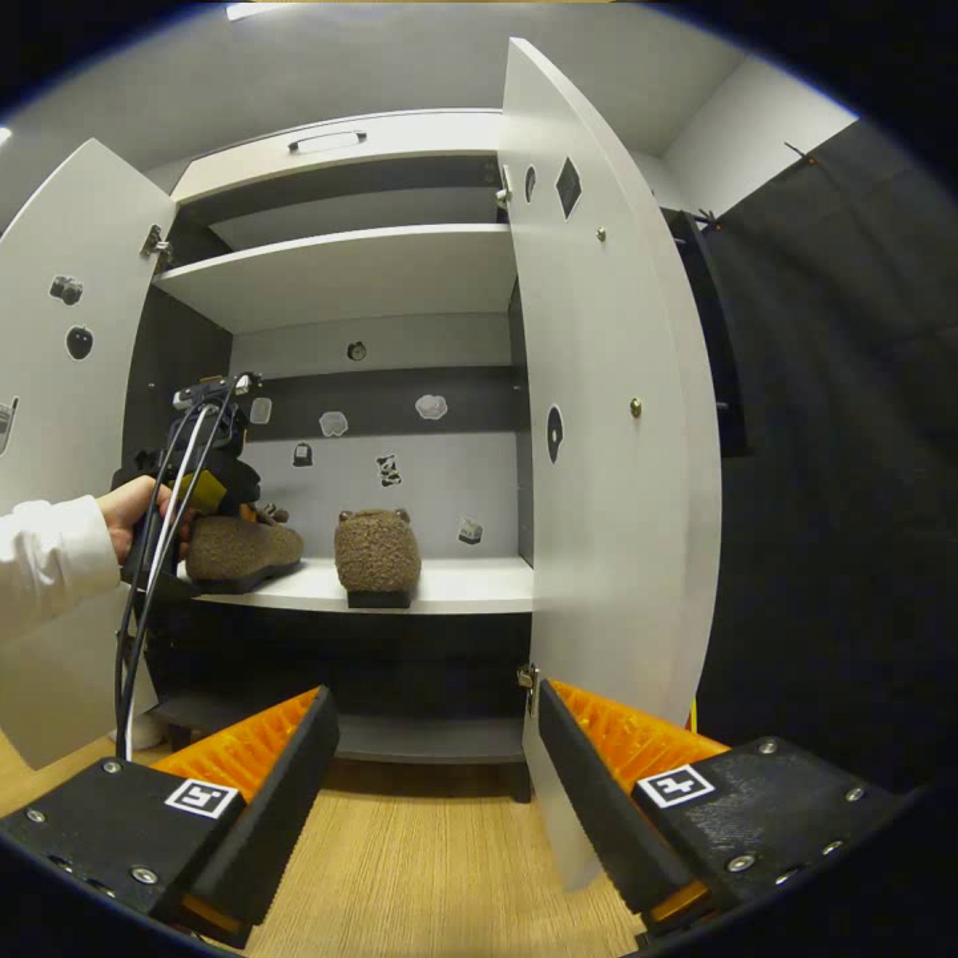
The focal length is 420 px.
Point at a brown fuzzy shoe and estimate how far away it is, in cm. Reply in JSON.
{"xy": [379, 563], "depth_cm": 36.2}
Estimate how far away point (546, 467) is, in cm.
32.6
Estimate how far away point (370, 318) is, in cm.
66.9
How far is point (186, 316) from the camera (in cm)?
52.8
